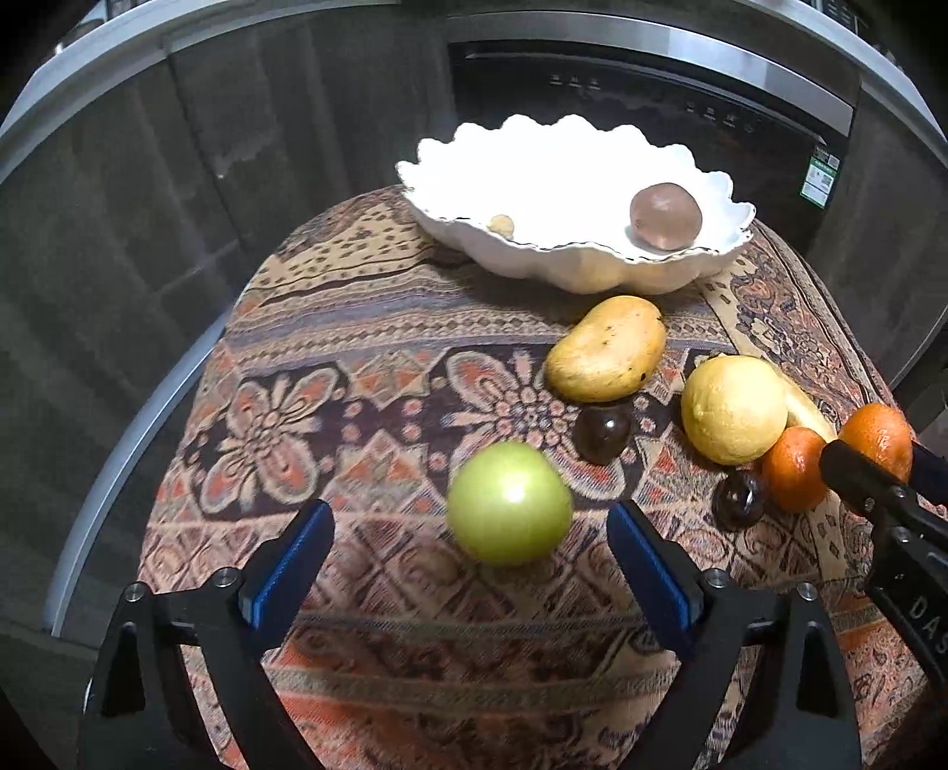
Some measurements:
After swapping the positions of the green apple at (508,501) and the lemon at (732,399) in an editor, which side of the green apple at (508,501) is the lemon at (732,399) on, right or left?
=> Left.
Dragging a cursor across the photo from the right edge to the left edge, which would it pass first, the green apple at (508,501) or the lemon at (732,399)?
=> The lemon.
